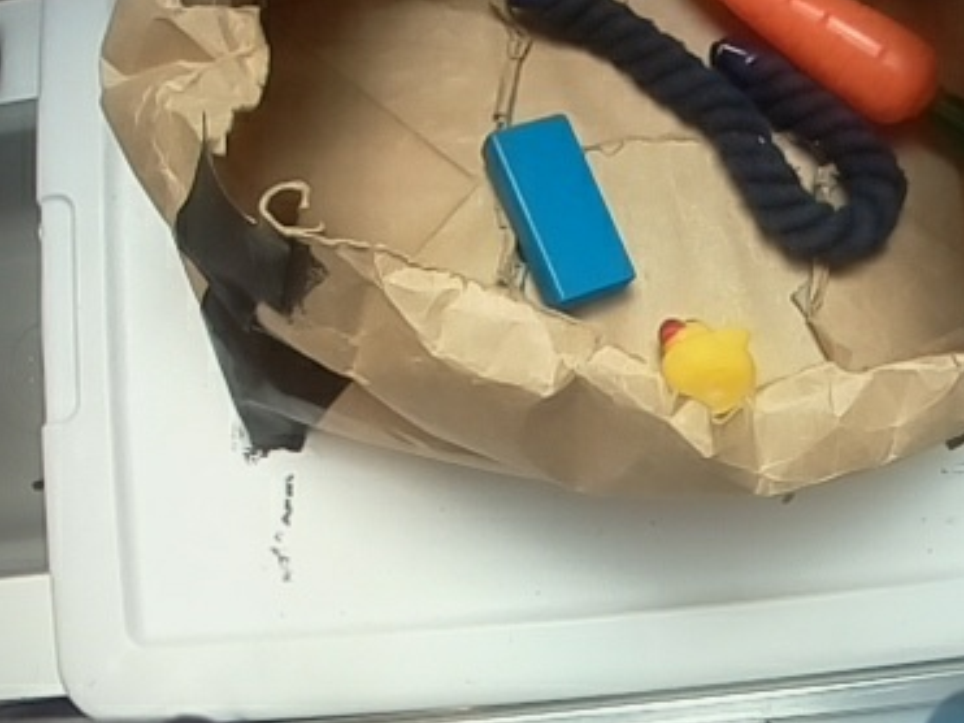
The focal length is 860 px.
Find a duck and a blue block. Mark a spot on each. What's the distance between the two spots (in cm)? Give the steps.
Duck: at (705, 365), depth ≈ 27.6 cm
Blue block: at (554, 211), depth ≈ 28.9 cm
Difference in the image plane ≈ 7.2 cm
Depth difference = 28.9 − 27.6 = 1.3 cm
Distance = √(difference in the image plane² + depth difference²) = √(7.2² + 1.3²) = 7.3 cm
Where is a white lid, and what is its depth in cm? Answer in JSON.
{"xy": [627, 560], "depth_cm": 29.5}
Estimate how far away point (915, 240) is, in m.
0.29
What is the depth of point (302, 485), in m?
0.30
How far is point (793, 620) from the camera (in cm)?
29.3
